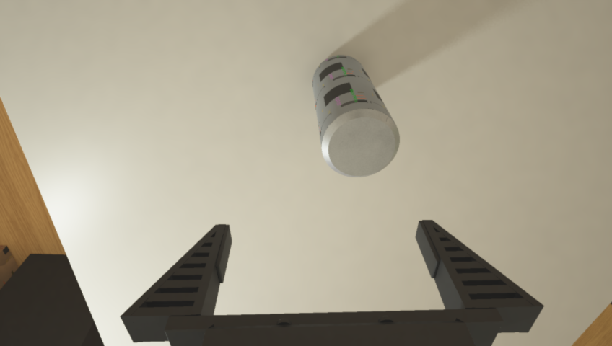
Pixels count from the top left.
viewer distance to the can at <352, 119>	22.0 centimeters.
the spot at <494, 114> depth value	36.9 centimeters.
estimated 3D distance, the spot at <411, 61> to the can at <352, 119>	15.4 centimeters.
